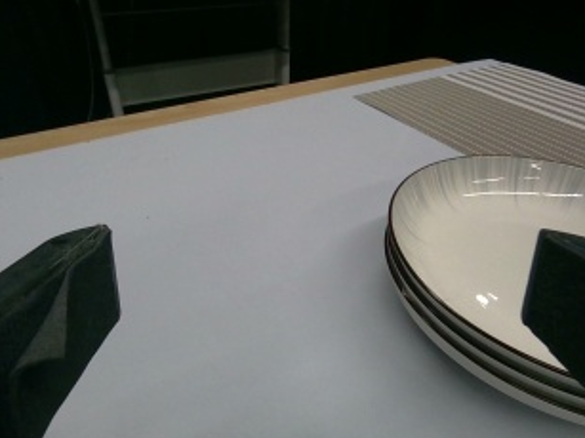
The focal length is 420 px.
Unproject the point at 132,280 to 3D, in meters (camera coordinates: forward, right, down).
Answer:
(0.249, -0.098, 0.038)

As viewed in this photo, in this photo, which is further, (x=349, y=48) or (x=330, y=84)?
(x=349, y=48)

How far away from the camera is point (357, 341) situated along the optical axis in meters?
0.219

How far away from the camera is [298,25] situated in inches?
69.25

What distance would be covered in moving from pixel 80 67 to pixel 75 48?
6.8 centimetres

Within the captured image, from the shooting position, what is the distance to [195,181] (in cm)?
34.3

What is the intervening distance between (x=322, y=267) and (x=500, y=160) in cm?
14.4

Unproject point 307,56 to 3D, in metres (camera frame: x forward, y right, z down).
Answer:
(1.843, 0.066, -0.724)

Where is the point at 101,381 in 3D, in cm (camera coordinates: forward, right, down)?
(19.4, -9.1, 7.8)

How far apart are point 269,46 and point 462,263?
1720 millimetres

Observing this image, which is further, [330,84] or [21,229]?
[330,84]

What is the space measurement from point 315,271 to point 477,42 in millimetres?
1130

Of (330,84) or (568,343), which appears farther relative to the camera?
(330,84)

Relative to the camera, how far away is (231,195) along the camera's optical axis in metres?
0.329

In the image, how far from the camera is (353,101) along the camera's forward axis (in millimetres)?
492

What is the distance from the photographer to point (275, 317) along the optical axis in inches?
9.10

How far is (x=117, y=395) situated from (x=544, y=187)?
29.1 cm

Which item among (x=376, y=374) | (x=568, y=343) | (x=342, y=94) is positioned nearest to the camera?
(x=568, y=343)

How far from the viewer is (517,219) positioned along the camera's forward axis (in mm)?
285

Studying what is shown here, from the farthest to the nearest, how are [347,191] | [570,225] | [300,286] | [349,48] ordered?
1. [349,48]
2. [347,191]
3. [570,225]
4. [300,286]

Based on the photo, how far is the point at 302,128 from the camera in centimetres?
43.2

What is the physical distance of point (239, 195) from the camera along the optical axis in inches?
12.96

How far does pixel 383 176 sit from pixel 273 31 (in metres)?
1.593
